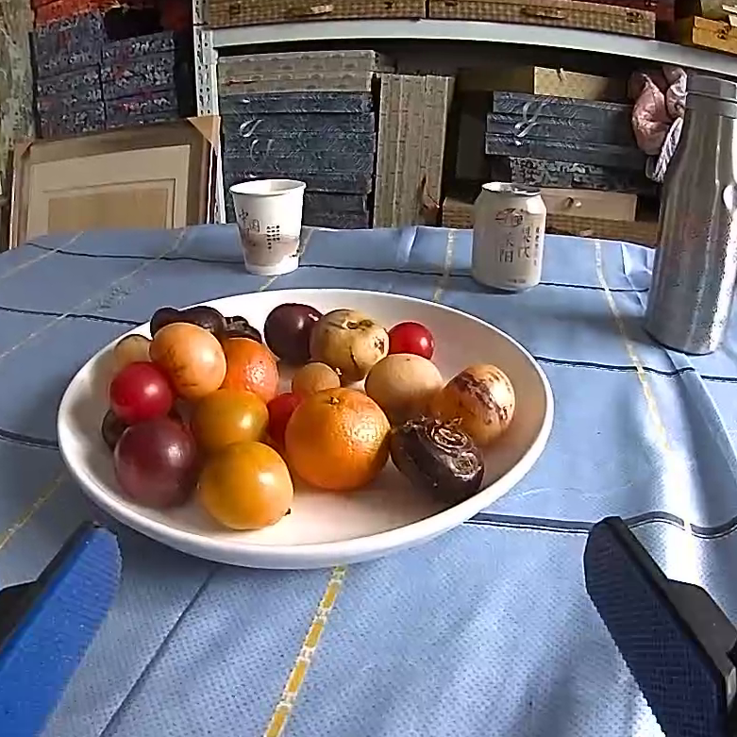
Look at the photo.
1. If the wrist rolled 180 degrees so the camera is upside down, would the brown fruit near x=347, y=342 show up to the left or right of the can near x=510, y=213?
Right
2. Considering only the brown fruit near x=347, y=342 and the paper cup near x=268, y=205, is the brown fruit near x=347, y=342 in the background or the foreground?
The foreground
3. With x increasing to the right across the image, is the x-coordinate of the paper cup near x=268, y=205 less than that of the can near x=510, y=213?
Yes
